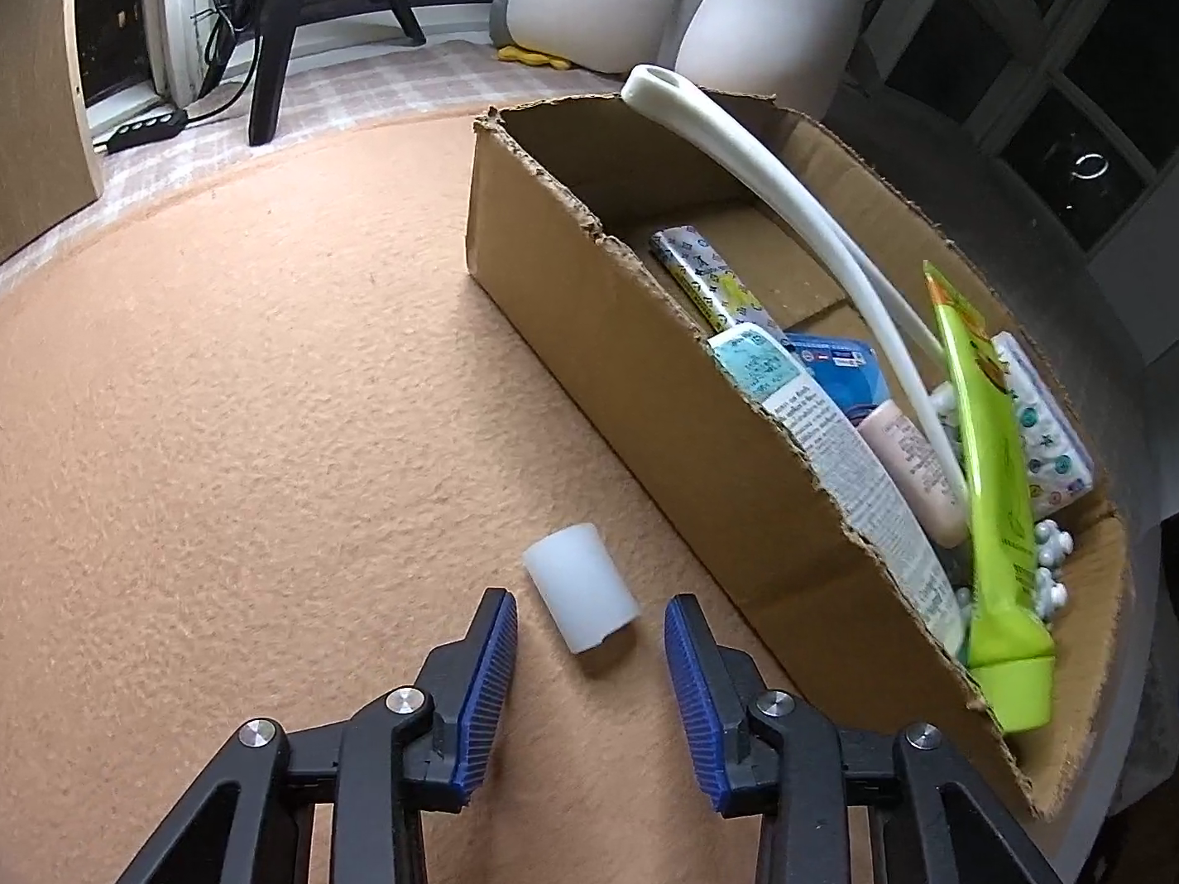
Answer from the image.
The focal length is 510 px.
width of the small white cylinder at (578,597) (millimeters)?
20 mm.
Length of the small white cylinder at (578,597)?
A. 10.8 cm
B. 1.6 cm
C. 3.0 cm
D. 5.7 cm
C. 3.0 cm
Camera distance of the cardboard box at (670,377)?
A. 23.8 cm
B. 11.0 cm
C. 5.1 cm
B. 11.0 cm
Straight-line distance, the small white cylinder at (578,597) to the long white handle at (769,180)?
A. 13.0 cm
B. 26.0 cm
A. 13.0 cm
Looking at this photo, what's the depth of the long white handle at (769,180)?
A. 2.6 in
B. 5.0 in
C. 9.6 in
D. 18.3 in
B. 5.0 in
